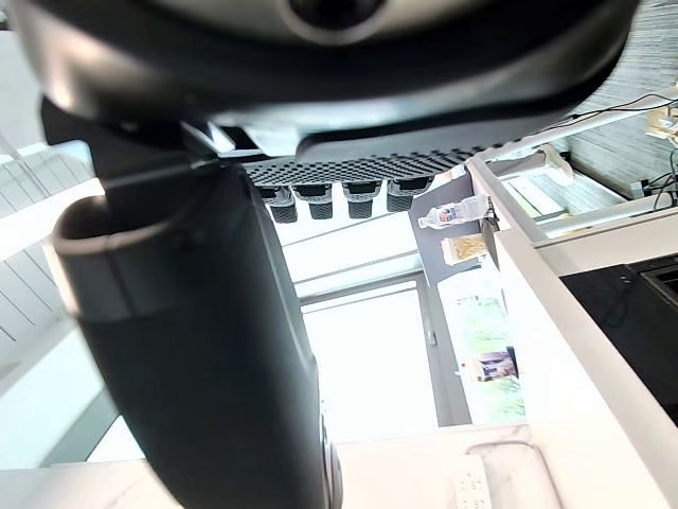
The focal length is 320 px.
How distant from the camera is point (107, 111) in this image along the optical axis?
47 mm

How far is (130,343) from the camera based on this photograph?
1.92 inches

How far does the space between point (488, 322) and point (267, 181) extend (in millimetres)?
1094

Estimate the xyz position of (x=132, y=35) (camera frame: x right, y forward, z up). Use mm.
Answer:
(-27, 40, 29)

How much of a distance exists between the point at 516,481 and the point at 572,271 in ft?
1.845

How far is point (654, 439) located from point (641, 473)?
4.9cm

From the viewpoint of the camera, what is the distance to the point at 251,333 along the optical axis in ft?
0.186

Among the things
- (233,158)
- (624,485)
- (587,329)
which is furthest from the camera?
(587,329)

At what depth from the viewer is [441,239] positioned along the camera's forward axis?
1041 millimetres

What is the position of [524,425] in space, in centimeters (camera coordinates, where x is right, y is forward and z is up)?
(48.5, 86.2, -44.6)

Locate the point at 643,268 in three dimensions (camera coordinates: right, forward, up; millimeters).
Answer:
(484, 513, -14)

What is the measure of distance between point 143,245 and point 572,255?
70.9cm

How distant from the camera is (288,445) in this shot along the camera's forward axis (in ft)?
0.208

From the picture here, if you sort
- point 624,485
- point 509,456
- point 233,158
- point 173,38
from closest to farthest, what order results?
point 173,38, point 233,158, point 624,485, point 509,456

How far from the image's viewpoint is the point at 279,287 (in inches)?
2.50

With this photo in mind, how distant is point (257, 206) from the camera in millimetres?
61

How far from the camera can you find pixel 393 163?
2.97 inches

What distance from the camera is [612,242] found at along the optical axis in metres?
0.589

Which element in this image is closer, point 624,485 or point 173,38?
point 173,38

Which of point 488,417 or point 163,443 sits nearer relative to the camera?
point 163,443

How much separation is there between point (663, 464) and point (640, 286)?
30.3cm

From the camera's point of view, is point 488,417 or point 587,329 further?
point 488,417

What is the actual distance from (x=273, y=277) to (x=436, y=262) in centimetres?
109.9
